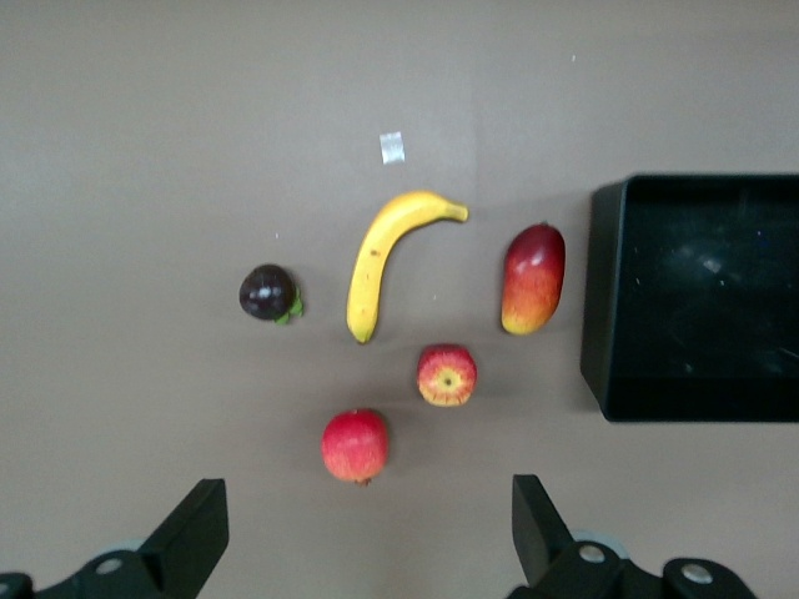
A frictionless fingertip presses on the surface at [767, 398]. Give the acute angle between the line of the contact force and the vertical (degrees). 83°
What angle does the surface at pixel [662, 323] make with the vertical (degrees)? 90°
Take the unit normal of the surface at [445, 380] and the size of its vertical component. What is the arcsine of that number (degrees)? 82°
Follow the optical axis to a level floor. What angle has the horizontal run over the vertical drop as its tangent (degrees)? 10°
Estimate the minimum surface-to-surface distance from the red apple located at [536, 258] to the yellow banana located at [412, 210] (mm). 53 mm
